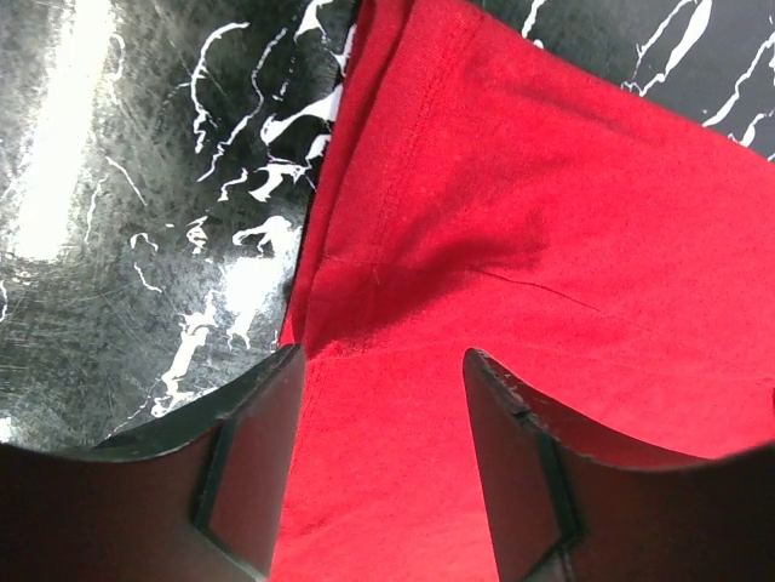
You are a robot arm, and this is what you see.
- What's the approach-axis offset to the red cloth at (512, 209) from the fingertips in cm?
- Roughly 6.7 cm
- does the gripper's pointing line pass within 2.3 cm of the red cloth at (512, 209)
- No
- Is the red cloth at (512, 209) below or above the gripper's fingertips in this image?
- Above
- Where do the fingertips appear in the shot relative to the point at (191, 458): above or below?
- Above
